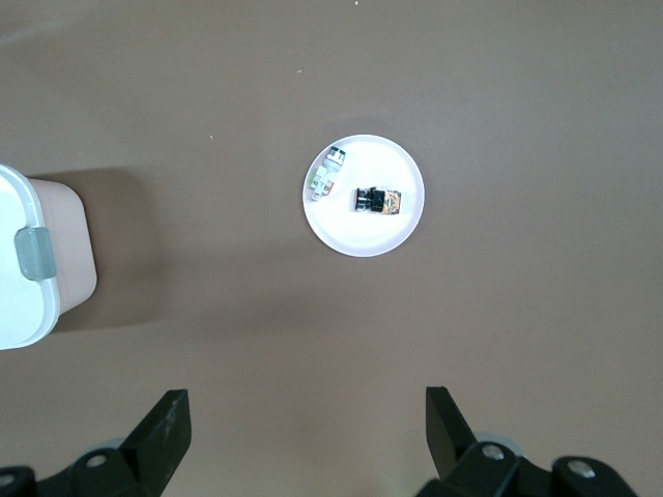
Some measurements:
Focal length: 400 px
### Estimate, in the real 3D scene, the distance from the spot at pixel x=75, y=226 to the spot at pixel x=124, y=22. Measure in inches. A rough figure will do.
~12 in

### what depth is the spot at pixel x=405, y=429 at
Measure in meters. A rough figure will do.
~0.68 m

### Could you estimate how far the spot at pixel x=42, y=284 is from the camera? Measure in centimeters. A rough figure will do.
~50 cm

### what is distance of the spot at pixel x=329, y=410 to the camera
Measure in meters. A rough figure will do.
~0.68 m

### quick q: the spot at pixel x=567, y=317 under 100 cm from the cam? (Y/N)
Y

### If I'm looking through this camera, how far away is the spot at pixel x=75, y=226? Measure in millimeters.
~594 mm

